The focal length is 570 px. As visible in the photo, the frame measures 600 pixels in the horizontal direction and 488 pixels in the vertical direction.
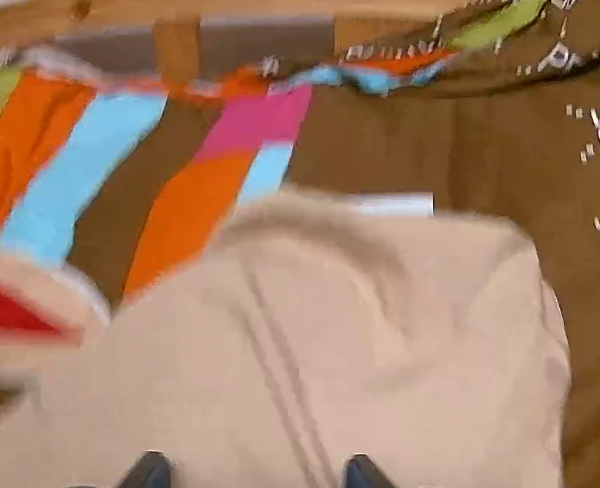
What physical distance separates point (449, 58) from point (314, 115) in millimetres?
122

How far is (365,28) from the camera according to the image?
0.53 m

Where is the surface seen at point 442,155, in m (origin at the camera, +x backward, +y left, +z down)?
(-0.386, -0.098, -0.063)

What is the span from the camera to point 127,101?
545 millimetres

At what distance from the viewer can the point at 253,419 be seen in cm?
14.9

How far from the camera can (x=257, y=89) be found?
0.55 meters

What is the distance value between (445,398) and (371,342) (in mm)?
28

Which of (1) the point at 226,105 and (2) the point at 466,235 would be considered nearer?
(2) the point at 466,235

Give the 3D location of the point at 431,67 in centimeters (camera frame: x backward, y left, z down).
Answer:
(-44.6, -10.6, -14.5)

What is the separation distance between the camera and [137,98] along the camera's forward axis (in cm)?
54.8

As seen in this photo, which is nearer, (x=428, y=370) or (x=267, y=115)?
(x=428, y=370)

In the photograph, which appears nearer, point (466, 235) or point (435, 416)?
point (435, 416)

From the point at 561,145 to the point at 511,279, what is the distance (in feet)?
0.60

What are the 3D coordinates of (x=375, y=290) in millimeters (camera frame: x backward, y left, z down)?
(-191, -25, 15)

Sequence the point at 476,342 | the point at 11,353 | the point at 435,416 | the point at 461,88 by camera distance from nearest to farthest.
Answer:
the point at 435,416 → the point at 476,342 → the point at 11,353 → the point at 461,88

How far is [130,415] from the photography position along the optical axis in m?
0.16

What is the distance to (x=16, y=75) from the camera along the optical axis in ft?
1.75

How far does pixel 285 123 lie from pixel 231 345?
32.2 cm

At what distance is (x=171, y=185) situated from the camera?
418 millimetres

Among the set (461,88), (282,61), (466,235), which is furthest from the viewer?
(282,61)

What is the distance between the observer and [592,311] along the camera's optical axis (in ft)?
0.84

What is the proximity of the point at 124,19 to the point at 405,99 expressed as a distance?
1.030ft

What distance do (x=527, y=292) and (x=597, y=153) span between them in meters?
0.18
